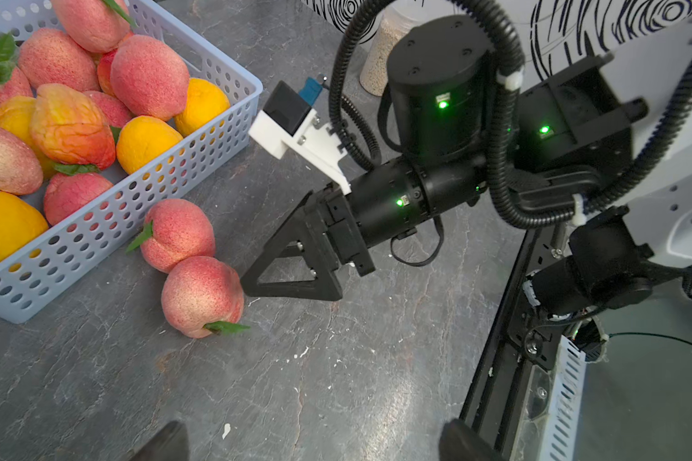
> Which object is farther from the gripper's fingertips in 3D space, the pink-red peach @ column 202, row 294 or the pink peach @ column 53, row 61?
the pink peach
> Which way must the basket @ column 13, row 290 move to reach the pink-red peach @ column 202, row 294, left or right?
right
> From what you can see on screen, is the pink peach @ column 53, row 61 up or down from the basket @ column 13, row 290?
up
